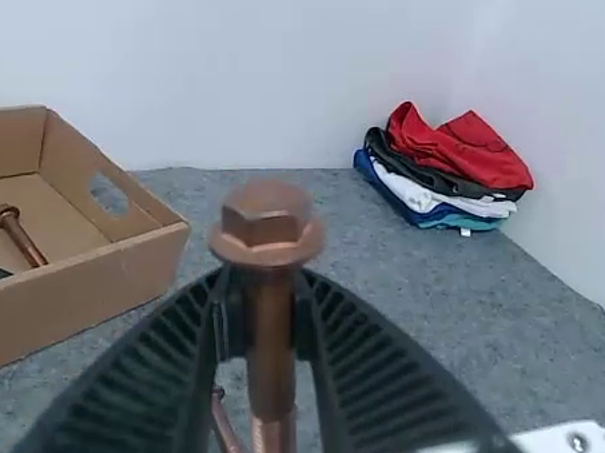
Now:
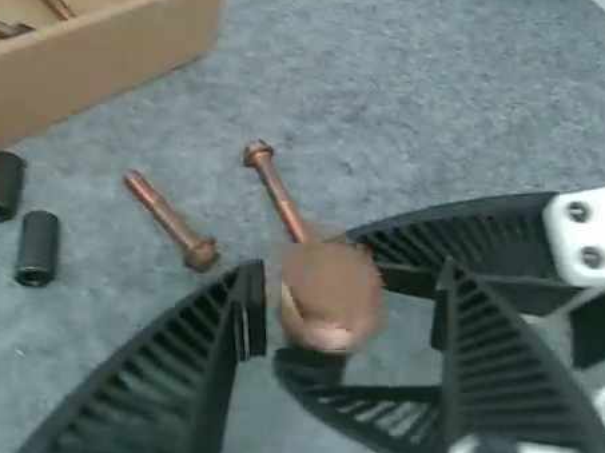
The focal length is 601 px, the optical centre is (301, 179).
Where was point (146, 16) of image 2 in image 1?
[112, 262]
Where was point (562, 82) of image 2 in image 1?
[498, 321]
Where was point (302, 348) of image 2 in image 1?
out of view
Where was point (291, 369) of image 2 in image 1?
moved
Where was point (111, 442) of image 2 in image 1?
on the gripper
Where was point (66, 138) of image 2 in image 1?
[16, 379]
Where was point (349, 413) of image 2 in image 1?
out of view
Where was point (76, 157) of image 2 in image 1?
[25, 399]
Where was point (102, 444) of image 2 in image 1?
on the gripper
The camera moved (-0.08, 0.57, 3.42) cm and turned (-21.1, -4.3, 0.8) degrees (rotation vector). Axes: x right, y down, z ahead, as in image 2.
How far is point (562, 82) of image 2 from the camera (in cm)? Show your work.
Match in image 1: (498, 321)
Lens distortion: small
Corrected for the turn = (498, 321) rotated by (21.1, 4.3, -0.8) degrees = (546, 94)
Disparity in x = 546 - 562 = -16 px
Pixels from centre = 546 - 301 = 245 px
Depth = (focal length * move right - pixels from centre * move ahead) / disparity = (601 * (-0.08) - 245 * 3.42) / (-16) = (-48.08 - 837.9) / (-16) = -885.98 / (-16) = 55.4 cm
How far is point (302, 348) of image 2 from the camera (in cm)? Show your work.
Match in image 1: out of view, so can't triangulate
Estimated depth: about 12.4 cm
